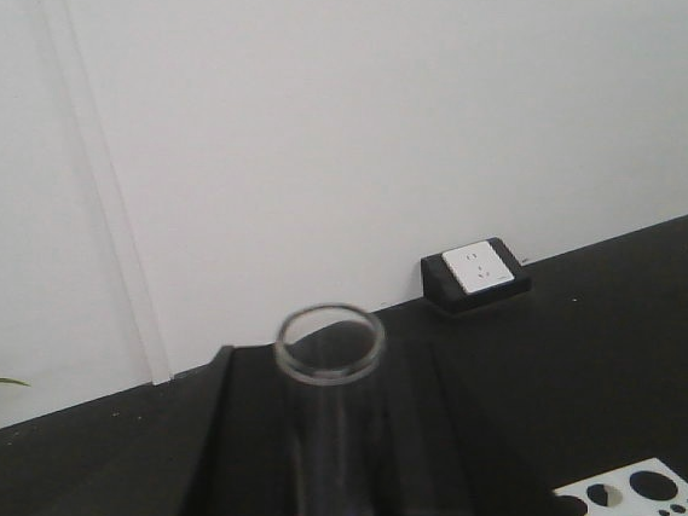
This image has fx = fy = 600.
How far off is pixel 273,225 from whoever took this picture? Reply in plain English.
Seen from the camera, pixel 273,225 lies at a depth of 0.859m.
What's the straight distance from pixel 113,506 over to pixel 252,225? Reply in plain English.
A straight line from pixel 113,506 to pixel 252,225 would be 0.785m long.
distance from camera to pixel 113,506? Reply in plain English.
Pixel 113,506 appears at a camera distance of 0.072m.
